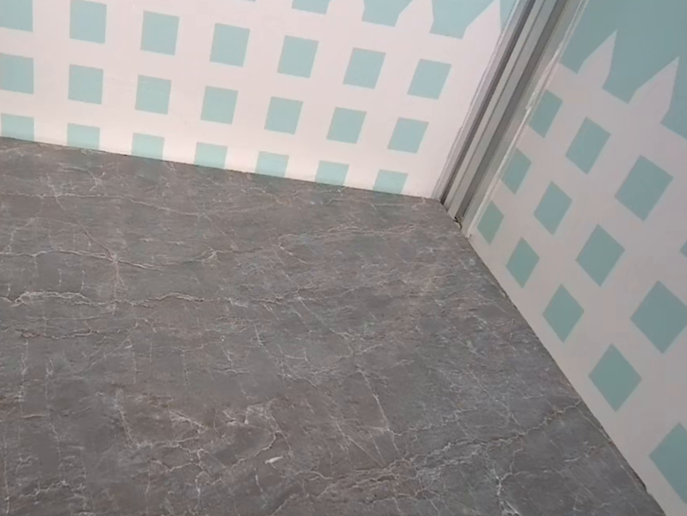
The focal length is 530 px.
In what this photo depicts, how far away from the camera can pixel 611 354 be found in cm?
41.9

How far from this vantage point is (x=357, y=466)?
10.42 inches

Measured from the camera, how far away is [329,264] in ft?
1.29

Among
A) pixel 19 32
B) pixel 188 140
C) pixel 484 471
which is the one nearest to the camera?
pixel 484 471

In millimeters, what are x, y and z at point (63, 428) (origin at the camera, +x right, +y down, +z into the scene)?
(-125, 73, 217)

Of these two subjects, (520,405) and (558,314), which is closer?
(520,405)

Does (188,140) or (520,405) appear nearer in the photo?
(520,405)

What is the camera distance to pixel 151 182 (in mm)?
405

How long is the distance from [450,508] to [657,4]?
0.34m

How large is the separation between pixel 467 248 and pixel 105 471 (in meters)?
0.34

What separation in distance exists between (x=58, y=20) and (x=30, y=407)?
0.32 meters

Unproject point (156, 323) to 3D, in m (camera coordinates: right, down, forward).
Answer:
(-0.107, 0.035, 0.289)

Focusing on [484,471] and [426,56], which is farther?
[426,56]

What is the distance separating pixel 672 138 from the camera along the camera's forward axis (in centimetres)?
39.4

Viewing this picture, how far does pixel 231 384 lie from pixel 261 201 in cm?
19.1

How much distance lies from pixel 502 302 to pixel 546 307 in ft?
0.23

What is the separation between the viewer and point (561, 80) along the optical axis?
1.603ft

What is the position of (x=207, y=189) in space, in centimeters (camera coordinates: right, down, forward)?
(-11.2, -5.3, 42.3)

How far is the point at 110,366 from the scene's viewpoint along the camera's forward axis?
25.4 centimetres

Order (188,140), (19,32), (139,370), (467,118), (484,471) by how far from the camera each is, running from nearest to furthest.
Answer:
(139,370) → (484,471) → (19,32) → (188,140) → (467,118)

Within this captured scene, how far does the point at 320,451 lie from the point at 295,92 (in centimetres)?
31.7

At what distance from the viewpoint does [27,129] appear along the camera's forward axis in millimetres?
430

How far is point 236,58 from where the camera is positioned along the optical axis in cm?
45.3
